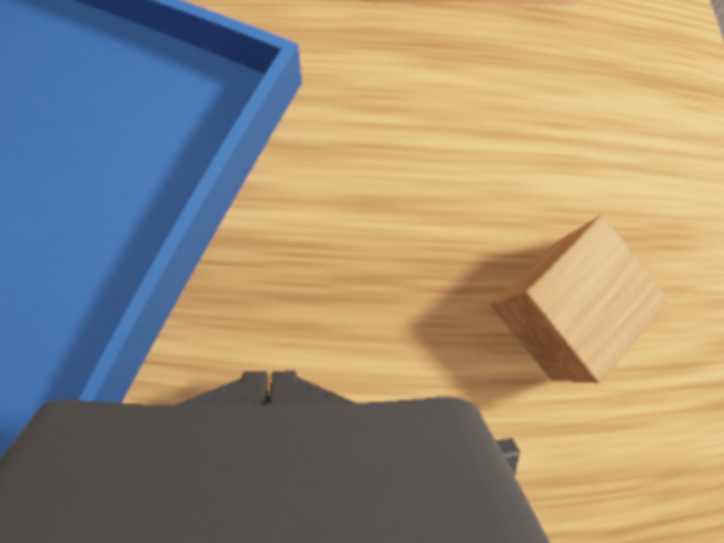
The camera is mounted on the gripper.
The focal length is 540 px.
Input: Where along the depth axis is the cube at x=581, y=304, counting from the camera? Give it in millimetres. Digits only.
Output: 137
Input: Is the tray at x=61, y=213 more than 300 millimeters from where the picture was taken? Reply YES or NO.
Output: NO.
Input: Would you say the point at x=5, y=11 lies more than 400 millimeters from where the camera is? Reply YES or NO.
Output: NO.
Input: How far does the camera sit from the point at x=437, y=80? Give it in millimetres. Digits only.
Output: 181
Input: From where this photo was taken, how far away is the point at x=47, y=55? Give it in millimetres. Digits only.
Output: 171
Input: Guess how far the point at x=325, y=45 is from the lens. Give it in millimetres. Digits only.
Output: 181
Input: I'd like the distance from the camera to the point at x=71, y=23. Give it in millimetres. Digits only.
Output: 174
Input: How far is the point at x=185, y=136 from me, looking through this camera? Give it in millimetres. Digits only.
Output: 169
